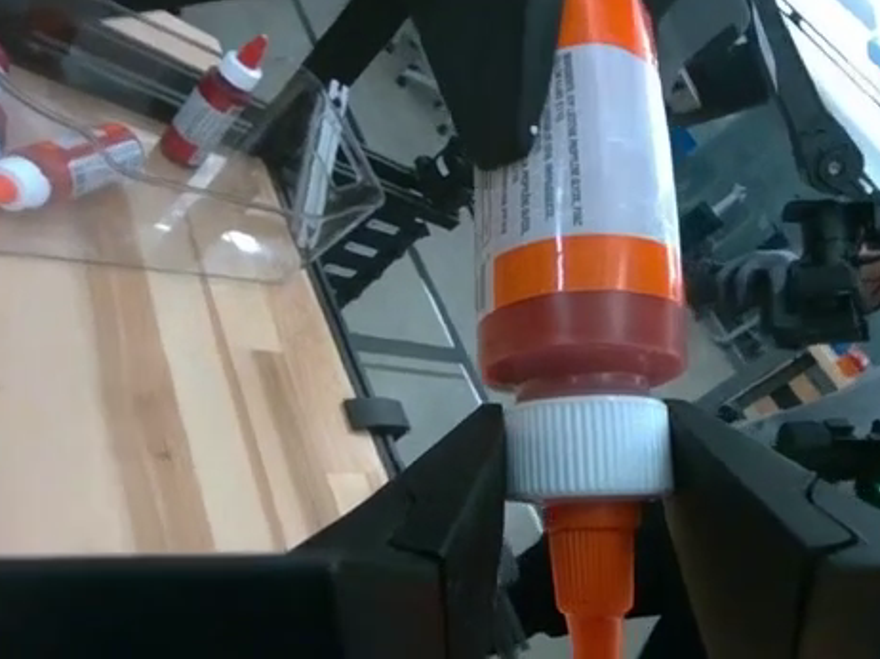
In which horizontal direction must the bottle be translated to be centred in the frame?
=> Left.
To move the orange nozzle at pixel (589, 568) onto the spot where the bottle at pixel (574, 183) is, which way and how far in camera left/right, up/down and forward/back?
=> 0.1 inches to the left, 2.3 inches up, 0.3 inches forward.
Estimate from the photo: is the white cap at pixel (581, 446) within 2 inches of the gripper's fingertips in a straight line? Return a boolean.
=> True
